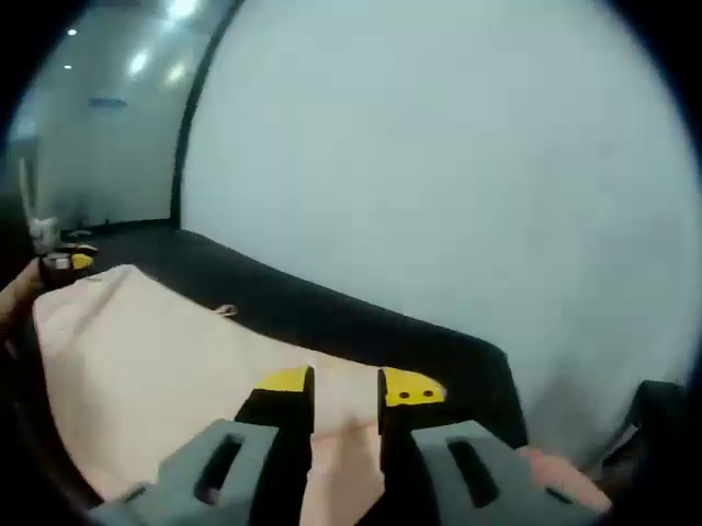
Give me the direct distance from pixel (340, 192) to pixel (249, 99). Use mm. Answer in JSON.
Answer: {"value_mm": 496}
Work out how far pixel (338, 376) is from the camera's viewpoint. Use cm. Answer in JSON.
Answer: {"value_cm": 27.2}
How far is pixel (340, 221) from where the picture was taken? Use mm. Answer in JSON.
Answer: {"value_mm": 533}
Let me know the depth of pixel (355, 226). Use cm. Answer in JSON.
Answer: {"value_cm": 51.9}
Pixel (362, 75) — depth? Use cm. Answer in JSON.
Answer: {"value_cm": 43.0}
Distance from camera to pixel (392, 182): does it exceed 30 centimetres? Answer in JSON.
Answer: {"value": true}
